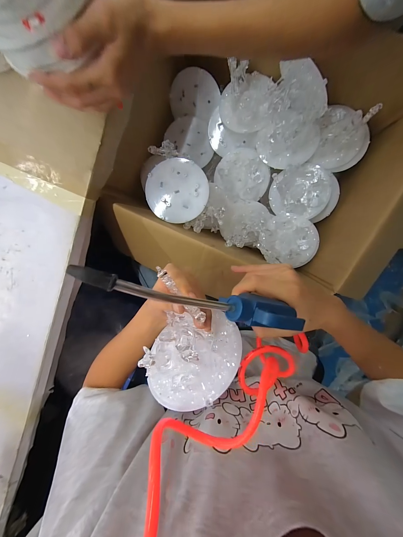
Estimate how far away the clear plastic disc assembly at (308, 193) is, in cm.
47.8
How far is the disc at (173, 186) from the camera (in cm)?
42.9
